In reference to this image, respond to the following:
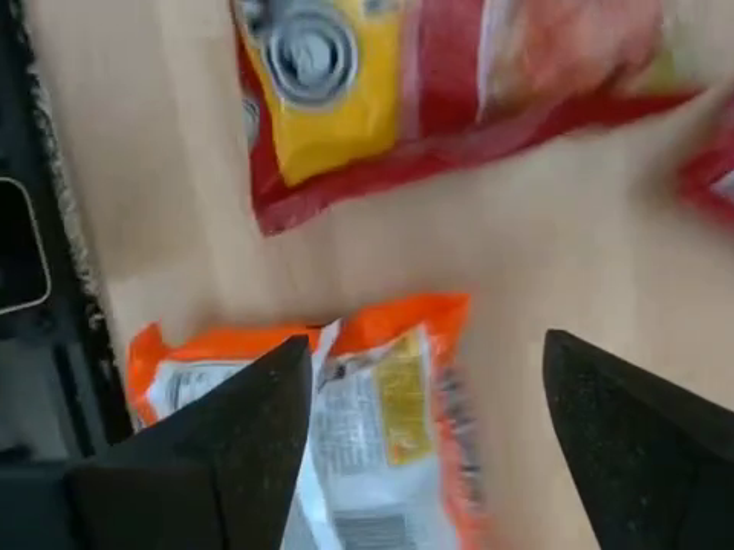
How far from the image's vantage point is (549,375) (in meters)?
0.103

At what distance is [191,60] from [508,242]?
12.8 cm

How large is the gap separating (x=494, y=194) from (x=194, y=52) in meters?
0.116

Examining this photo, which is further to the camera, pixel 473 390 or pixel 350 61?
pixel 473 390

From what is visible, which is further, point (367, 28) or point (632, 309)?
point (632, 309)

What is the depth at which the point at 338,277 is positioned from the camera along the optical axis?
7.14 inches

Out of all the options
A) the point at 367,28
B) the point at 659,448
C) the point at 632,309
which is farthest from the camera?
the point at 632,309

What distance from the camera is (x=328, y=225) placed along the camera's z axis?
0.178 metres

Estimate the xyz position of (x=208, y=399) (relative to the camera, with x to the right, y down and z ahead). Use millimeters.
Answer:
(-24, 19, 75)

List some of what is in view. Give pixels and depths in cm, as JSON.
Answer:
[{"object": "orange-and-white packet", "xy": [350, 405], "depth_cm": 16.1}]

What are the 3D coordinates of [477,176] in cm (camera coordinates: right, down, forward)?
(3.8, -3.3, 16.7)

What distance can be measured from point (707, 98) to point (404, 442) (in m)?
0.143

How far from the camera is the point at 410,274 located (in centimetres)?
17.6

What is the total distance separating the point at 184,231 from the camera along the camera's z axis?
0.617 feet

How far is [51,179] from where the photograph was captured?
0.194m

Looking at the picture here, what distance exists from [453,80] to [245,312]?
0.376 ft

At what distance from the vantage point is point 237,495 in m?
0.063

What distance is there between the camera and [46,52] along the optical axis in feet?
0.604
